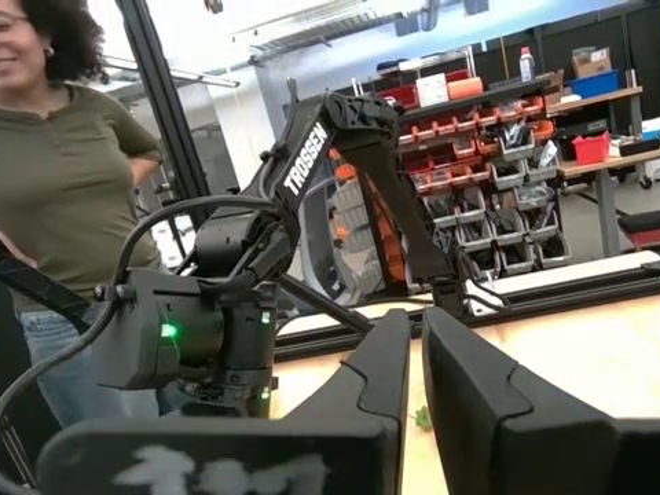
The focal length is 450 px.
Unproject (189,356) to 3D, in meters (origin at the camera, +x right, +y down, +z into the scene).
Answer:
(-0.092, 0.072, 0.302)

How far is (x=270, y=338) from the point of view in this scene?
35.1 centimetres

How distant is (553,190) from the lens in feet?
6.482

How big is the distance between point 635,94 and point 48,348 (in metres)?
4.011

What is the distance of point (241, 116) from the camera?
4871 millimetres

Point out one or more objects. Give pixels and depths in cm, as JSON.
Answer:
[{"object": "olive shirt", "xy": [29, 164], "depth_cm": 85.0}, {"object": "pale wooden table", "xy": [615, 349], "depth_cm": 53.2}]

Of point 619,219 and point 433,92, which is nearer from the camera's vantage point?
point 433,92

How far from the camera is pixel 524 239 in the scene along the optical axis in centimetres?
206.9

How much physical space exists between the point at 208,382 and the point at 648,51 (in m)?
4.251

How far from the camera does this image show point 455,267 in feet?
2.232

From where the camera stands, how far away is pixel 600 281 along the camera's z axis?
0.673 metres

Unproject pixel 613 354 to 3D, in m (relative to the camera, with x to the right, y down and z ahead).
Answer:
(0.357, 0.134, 0.527)

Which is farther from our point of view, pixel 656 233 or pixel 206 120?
pixel 206 120

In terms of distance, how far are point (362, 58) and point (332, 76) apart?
0.358m

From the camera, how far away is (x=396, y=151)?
1.866ft

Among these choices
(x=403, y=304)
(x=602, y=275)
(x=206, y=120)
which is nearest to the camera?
(x=602, y=275)

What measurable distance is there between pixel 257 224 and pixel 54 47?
0.753m

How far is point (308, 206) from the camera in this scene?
211.2 cm
